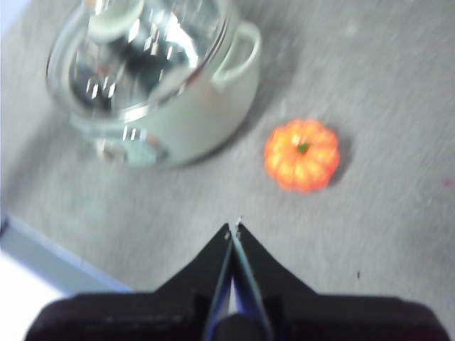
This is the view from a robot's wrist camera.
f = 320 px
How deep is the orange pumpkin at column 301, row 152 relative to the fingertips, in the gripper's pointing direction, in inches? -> approx. 8.3 in
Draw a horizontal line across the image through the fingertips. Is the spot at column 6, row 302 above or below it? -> below
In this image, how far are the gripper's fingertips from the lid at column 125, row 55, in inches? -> approx. 16.4 in
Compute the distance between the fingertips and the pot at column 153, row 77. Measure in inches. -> approx. 16.5 in
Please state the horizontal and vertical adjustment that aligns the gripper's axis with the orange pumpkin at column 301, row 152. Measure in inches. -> 2.9 in right, 1.4 in down
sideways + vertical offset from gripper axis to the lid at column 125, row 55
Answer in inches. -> 6.1 in left, 2.3 in up
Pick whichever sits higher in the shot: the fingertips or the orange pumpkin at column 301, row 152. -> the orange pumpkin at column 301, row 152
